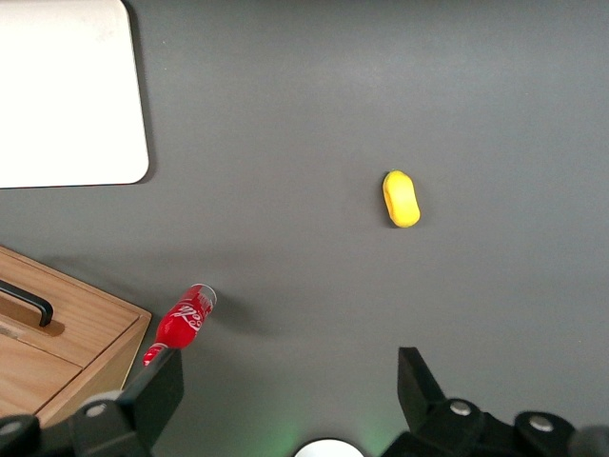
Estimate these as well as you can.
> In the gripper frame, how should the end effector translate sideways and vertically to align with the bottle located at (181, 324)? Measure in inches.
7 in left, then 5 in down
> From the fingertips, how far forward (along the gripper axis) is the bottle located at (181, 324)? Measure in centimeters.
33 cm
